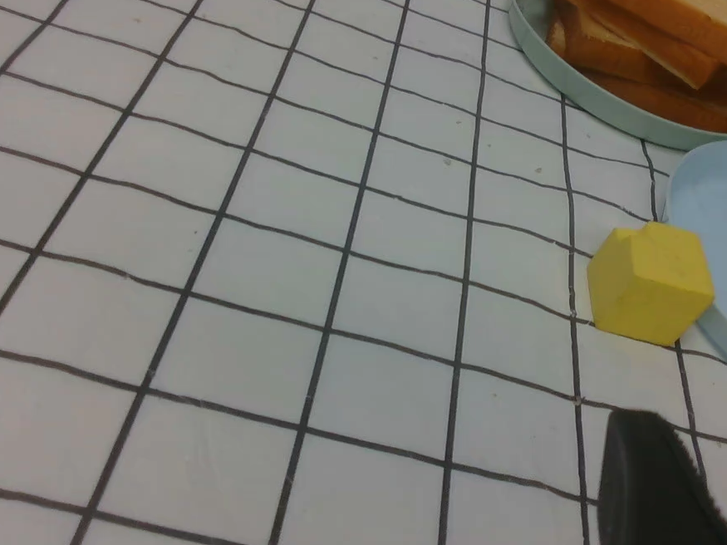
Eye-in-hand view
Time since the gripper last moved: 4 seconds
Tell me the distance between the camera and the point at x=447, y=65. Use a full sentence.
The point at x=447, y=65 sits 0.399 m from the camera.
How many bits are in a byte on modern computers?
Eight bits
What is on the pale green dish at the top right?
Slices of bread
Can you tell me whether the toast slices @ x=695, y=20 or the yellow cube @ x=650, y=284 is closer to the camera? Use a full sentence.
In the depth comparison of the toast slices @ x=695, y=20 and the yellow cube @ x=650, y=284, the closer one is the yellow cube.
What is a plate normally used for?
Serving food
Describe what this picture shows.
A yellow cube, a light blue plate and a pale green dish of bread slices sit on a white surface with a black grid pattern, with a dark gripper part at the lower right.
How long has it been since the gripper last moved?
It has been 4 seconds since the gripper last moved.
